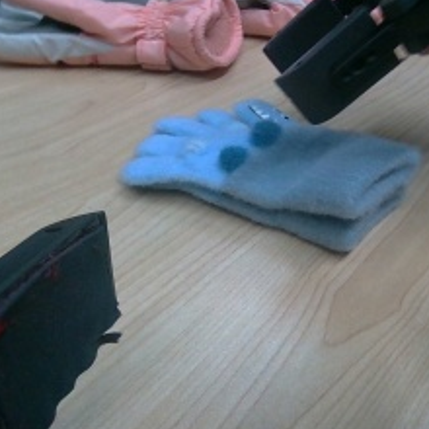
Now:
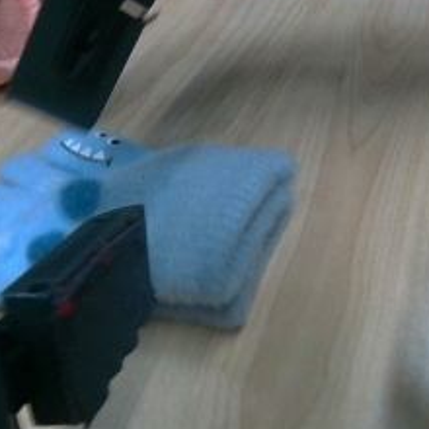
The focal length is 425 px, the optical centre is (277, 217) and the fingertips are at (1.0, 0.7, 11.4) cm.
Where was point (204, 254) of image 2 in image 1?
[347, 179]
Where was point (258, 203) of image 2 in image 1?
[388, 171]
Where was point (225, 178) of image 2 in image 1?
[369, 150]
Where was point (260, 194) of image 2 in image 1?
[389, 168]
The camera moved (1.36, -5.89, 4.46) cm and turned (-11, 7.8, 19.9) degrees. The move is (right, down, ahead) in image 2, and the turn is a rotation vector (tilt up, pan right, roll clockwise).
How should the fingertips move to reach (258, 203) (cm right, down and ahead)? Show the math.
Match in image 1: (388, 171)
Lens distortion: small
With the camera's turn undone = (388, 171) rotated by (11, -7.8, -19.9) degrees = (296, 63)
Disparity in y = 63 - 203 = -140 px
Pixels from centre = 63 - 217 = -154 px
Depth = (focal length · move down - pixels from centre · move ahead) / disparity = (425 · (-5.89) - (-154) · 4.46) / (-140) = (-2503.25 - (-686.84)) / (-140) = -1816.41 / (-140) = 13.0 cm
Right of the camera = (x - centre x) · depth / focal length = (258 - 277) · 13.0 / 425 = -0.6 cm
Down from the camera = (y - centre y) · depth / focal length = (203 - 217) · 13.0 / 425 = -0.4 cm
From the fingertips = (right, down, depth) - fingertips = (-0.6, -0.4, 13.0) - (1.0, 0.7, 11.4) = (-1.6, -1.1, 1.6) cm
If I closed now, would that point be between the fingertips? no
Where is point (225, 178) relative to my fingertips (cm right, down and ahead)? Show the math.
Match in image 1: (369, 150)
Lens distortion: small
With the camera's turn undone = (369, 150) rotated by (11, -7.8, -19.9) degrees = (271, 47)
Disparity in y = 47 - 178 = -131 px
Pixels from centre = 47 - 217 = -170 px
Depth = (focal length · move down - pixels from centre · move ahead) / disparity = (425 · (-5.89) - (-170) · 4.46) / (-131) = (-2503.25 - (-758.2)) / (-131) = -1745.05 / (-131) = 13.3 cm
Right of the camera = (x - centre x) · depth / focal length = (225 - 277) · 13.3 / 425 = -1.6 cm
Down from the camera = (y - centre y) · depth / focal length = (178 - 217) · 13.3 / 425 = -1.2 cm
From the fingertips = (right, down, depth) - fingertips = (-1.6, -1.2, 13.3) - (1.0, 0.7, 11.4) = (-2.6, -1.9, 1.9) cm
If I closed now, would that point be between the fingertips? no
